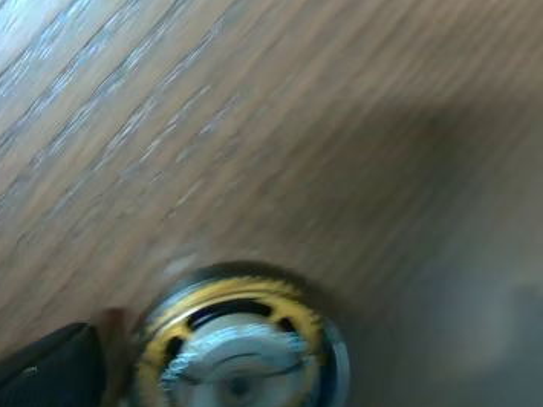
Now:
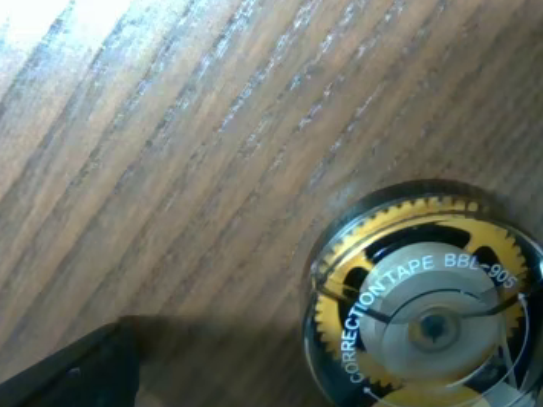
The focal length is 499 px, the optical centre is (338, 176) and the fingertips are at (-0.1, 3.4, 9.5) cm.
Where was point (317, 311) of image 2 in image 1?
[138, 377]
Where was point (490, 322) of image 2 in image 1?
[288, 380]
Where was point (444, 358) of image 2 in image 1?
out of view
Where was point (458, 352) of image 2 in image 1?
out of view
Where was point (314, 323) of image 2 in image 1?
[135, 388]
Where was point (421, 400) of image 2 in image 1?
out of view
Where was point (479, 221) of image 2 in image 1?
[281, 296]
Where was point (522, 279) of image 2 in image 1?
[314, 343]
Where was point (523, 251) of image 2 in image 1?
[317, 320]
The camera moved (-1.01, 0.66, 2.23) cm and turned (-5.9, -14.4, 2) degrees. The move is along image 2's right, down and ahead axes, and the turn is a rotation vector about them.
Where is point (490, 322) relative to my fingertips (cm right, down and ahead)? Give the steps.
Match in image 1: (288, 380)
Lens distortion: small
Without the rotation = (288, 380) rotated by (5.9, 14.4, -2) degrees = (420, 323)
Shift in x = 420 - 490 = -70 px
Pixels from centre = 420 - 338 = 82 px
Depth = (focal length × move right - pixels from centre × move ahead) / shift = (499 × (-1.01) - 82 × 2.23) / (-70) = (-503.99 - 182.86) / (-70) = -686.85 / (-70) = 9.8 cm
Right of the camera = (x - centre x) × depth / focal length = (490 - 338) × 9.8 / 499 = 3.0 cm
Down from the camera = (y - centre y) × depth / focal length = (322 - 176) × 9.8 / 499 = 2.9 cm
Offset = (right, down, depth) - fingertips = (3.0, 2.9, 9.8) - (-0.1, 3.4, 9.5) = (3.1, -0.5, 0.3) cm
Between the fingers? maybe
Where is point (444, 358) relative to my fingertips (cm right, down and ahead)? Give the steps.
Match in image 1: out of view, so can't triangulate
Depth by eye ≈ 9.3 cm
Right of the camera = (x - centre x) × depth / focal length = (444 - 338) × 9.3 / 499 = 2.0 cm
Down from the camera = (y - centre y) × depth / focal length = (358 - 176) × 9.3 / 499 = 3.4 cm
Offset = (right, down, depth) - fingertips = (2.0, 3.4, 9.3) - (-0.1, 3.4, 9.5) = (2.1, 0.0, -0.2) cm
Between the fingers? maybe
